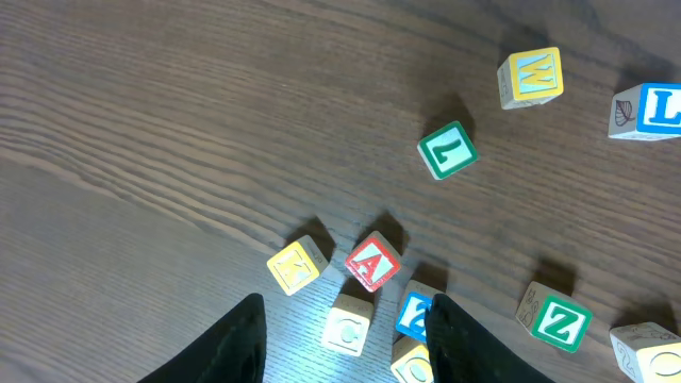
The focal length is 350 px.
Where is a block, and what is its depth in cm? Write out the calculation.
Position in the image: (554, 318)
Edges: (542, 340), (563, 295)
Apparent size = √((563 − 542)² + (340 − 295)²) = 50 px
Physical size ≈ 3.3 cm
Distance = focal length × physical size ÷ apparent size = 350 × 3.3 ÷ 50 = 23.1 cm
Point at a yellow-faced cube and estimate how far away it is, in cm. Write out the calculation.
Position in the image: (299, 262)
Edges: (277, 279), (318, 250)
Apparent size = √((318 − 277)² + (279 − 250)²) = 50 px
Physical size ≈ 3.8 cm
Distance = focal length × physical size ÷ apparent size = 350 × 3.8 ÷ 50 = 26.6 cm
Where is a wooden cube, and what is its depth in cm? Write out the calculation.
Position in the image: (348, 319)
Edges: (338, 351), (356, 298)
Apparent size = √((356 − 338)² + (351 − 298)²) = 56 px
Physical size ≈ 4.0 cm
Distance = focal length × physical size ÷ apparent size = 350 × 4.0 ÷ 56 = 25.0 cm
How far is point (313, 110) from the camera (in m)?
0.274
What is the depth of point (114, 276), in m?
0.311
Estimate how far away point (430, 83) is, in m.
0.258
